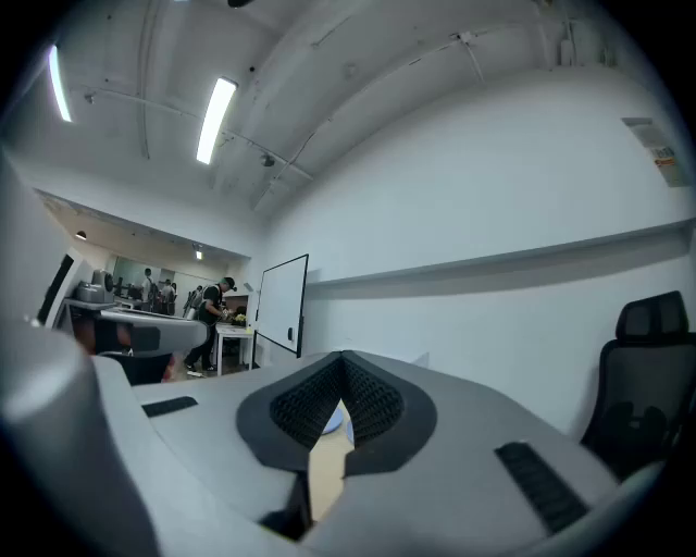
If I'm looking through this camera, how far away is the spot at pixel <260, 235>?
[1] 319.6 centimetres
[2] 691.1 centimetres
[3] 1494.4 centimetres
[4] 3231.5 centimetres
1
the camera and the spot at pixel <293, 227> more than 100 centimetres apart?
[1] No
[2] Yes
2
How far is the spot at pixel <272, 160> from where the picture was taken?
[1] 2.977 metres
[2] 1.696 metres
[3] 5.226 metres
2
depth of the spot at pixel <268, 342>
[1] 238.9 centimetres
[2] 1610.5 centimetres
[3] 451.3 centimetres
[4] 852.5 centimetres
1
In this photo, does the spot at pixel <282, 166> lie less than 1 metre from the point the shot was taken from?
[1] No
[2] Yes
1
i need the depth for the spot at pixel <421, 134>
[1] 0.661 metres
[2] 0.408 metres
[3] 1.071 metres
3
